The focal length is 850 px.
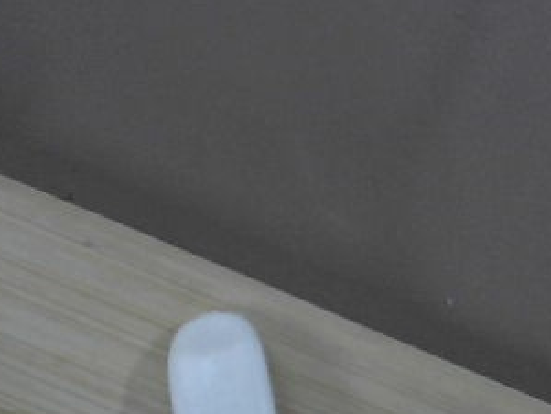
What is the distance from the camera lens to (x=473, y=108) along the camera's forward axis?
0.17 meters

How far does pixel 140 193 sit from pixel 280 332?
4.0 centimetres

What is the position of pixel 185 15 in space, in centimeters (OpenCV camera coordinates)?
(-1.7, -3.6, 16.7)

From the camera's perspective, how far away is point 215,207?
167 millimetres

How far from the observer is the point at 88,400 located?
154mm

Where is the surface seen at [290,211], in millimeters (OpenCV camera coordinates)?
(3, 1, 167)

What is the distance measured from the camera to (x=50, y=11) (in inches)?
6.58

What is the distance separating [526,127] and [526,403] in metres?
0.05

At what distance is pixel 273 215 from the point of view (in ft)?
0.55

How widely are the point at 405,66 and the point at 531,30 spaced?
0.03 meters

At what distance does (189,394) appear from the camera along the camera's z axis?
146mm

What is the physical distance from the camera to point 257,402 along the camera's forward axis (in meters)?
0.15

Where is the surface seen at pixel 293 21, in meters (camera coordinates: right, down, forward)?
(0.003, -0.035, 0.167)

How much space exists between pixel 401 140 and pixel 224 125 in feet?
0.11

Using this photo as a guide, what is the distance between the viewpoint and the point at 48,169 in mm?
167

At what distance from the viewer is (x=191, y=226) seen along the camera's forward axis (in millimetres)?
167

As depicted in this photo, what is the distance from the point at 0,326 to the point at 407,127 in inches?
3.35

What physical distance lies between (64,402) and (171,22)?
74 mm
